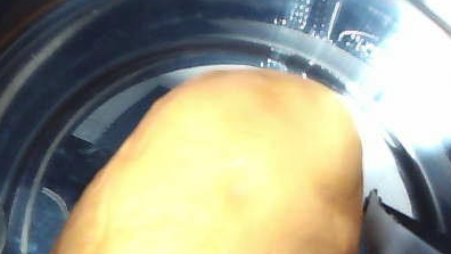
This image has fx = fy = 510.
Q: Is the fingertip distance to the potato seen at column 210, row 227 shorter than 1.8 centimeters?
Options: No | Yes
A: No
